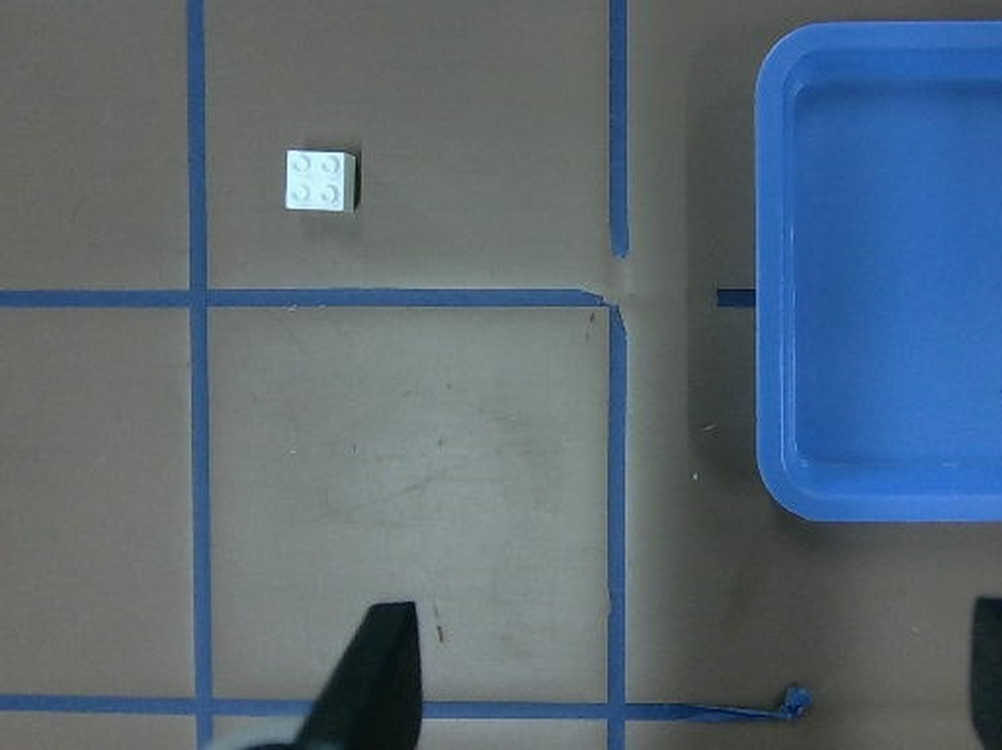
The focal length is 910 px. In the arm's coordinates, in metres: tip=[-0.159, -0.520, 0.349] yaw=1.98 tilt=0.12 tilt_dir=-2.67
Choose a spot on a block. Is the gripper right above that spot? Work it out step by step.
Block: pixel (319, 178)
Going straight down, the gripper lands at: (662, 391)
Offset right in the image ≈ -0.189 m
Offset up in the image ≈ 0.123 m
Image right, in the arm's axes = (cos(yaw), sin(yaw)) = (cos(1.98), sin(1.98)) = (-0.398, 0.917)
Image up, in the arm's axes = (-sin(yaw), cos(yaw)) = (-0.917, -0.398)
Move = offset right × image right + offset up × image up = -0.189 × (-0.398, 0.917) + 0.123 × (-0.917, -0.398) = (-0.038, -0.222) m
Target = tip + move = (-0.159, -0.520) + (-0.038, -0.222) = (-0.197, -0.742) m
Length of the move = √((-0.038)² + (-0.222)²) = 0.225 m
Lined up (within 0.02 m)? 0.225 ≥ 0.02, so no
